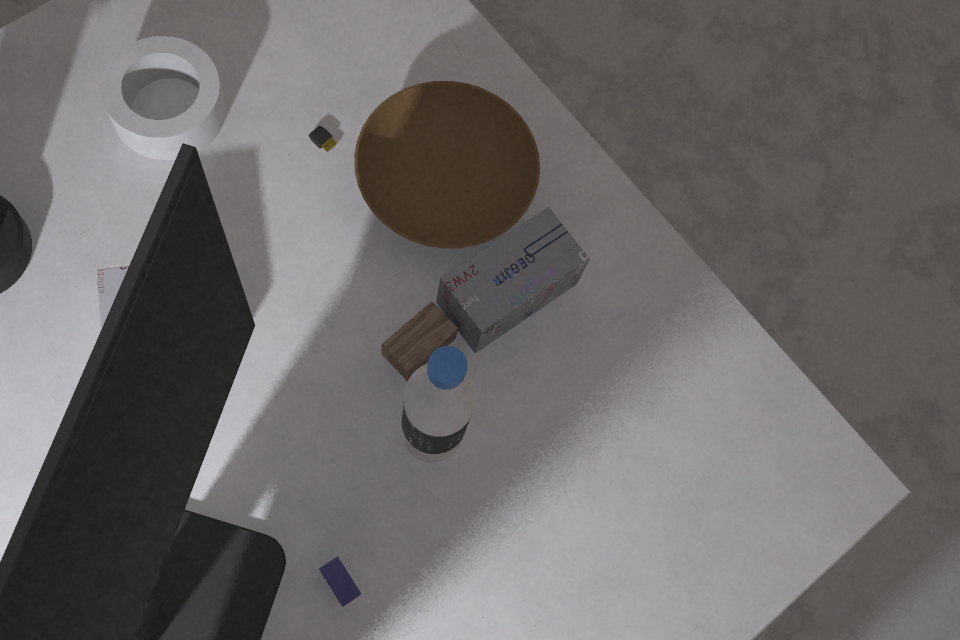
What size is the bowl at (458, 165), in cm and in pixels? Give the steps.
Real size: about 18.7 cm
Endpoints: (354, 165), (539, 165)
Size in pixels = 539 - 354 = 185 px
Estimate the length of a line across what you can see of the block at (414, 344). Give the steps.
Real size: about 7.0 cm
Endpoints: (392, 365), (446, 316)
Size in pixels = sqrt((446 - 392)^2 + (365 - 316)^2) = 73 px
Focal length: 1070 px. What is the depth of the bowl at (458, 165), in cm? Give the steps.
Distance from the camera = focal length * real size / size in pixels = 1070 * 18.7 / 185 = 108.2 cm
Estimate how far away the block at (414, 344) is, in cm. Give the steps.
Distance from the camera = focal length * real size / size in pixels = 1070 * 7.0 / 73 = 102.6 cm
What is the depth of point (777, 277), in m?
2.054
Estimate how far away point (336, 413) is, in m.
1.023
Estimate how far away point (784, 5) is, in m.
2.257
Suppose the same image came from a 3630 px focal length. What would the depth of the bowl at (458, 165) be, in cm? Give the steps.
Distance from the camera = focal length * real size / size in pixels = 3630 * 18.7 / 185 = 366.9 cm
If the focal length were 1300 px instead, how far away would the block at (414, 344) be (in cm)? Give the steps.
Distance from the camera = focal length * real size / size in pixels = 1300 * 7.0 / 73 = 124.7 cm
